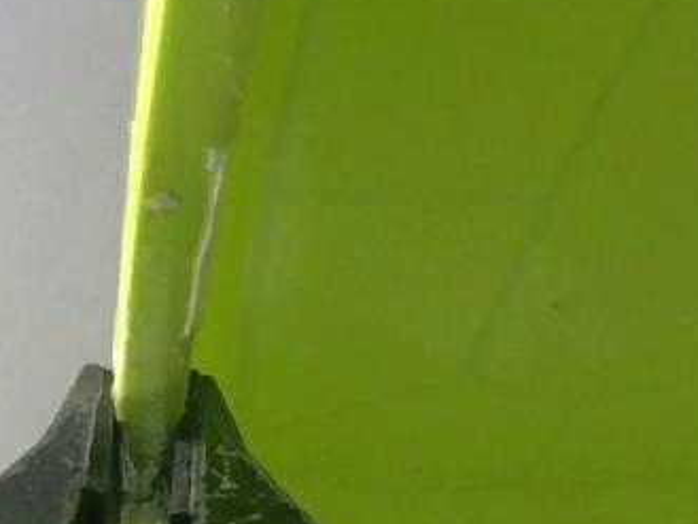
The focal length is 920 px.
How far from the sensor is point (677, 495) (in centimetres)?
31.2

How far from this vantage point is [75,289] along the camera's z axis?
44.2 centimetres

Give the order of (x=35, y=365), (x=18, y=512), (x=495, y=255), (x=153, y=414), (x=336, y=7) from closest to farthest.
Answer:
(x=18, y=512) < (x=153, y=414) < (x=336, y=7) < (x=495, y=255) < (x=35, y=365)

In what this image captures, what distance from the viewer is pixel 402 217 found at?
20.0 cm

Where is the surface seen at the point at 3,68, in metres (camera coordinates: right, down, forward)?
(-0.177, -0.099, 0.448)

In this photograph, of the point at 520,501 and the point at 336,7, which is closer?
the point at 336,7

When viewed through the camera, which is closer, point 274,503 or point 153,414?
point 274,503

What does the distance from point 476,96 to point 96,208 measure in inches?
12.15

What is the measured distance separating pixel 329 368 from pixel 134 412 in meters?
0.114

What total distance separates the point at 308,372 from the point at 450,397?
1.83 inches

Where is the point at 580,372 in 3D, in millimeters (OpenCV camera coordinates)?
(61, 30, 258)

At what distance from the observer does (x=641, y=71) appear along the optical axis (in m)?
0.189

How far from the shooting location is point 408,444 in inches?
10.27

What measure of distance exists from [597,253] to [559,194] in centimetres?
2.4

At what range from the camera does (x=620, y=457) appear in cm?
29.4

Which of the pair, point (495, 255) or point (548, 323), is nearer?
point (495, 255)

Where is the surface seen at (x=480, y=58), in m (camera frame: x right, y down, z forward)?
(0.024, -0.038, 0.177)

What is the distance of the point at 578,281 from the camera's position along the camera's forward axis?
0.755 ft

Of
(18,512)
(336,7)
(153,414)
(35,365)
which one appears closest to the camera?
(18,512)

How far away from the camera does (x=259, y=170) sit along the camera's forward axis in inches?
6.95

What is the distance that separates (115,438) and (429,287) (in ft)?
0.403

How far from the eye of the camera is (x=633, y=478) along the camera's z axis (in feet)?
1.000

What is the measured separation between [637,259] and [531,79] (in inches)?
2.57
